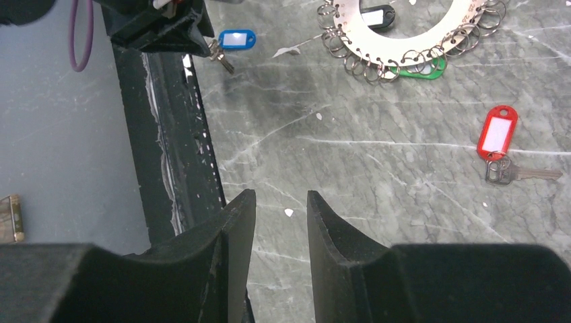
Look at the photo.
Q: To close the horizontal gap between the red key at (x=497, y=131) and the gripper by moving only the red key at (x=497, y=131), should it be shifted left or right?
A: left
Q: Panning which way, right or left, would be a mistake if you want the green key at (x=419, y=69) centred in the shot?
A: left
Q: Turning the photo upside down by spinning it 180 degrees, on which side would the green key at (x=419, y=69) appear, left or right?
A: left
